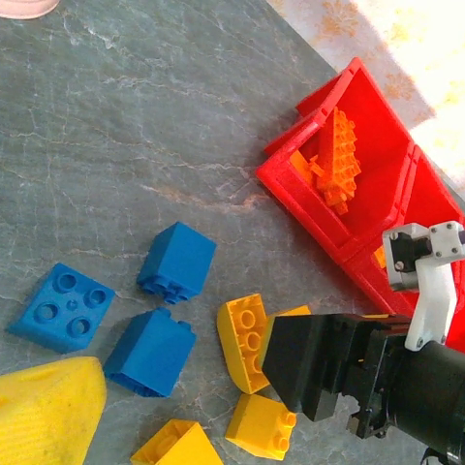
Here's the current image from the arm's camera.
### Someone named the side of the blue brick at 60,320 that the small yellow block at 261,426 is on and got it right. Which side did they name, right or left?
right

### Trimming a strip off just one side edge, which side, right or left, would you crop to cut out the blue brick at 60,320 but keep the small yellow block at 261,426?
left

